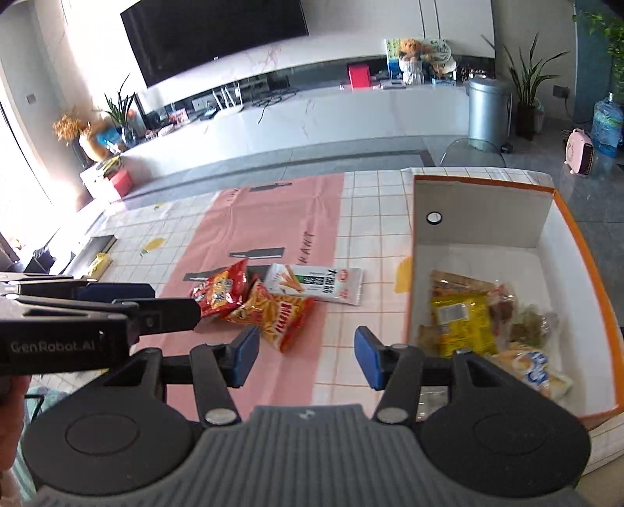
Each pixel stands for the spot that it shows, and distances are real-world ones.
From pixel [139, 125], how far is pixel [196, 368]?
2.55m
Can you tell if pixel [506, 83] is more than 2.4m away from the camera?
no
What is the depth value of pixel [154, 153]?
1.85m
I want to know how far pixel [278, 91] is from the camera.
1.74m
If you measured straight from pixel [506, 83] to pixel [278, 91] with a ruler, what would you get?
1.45m
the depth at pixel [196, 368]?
0.08m
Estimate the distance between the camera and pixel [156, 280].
0.50m
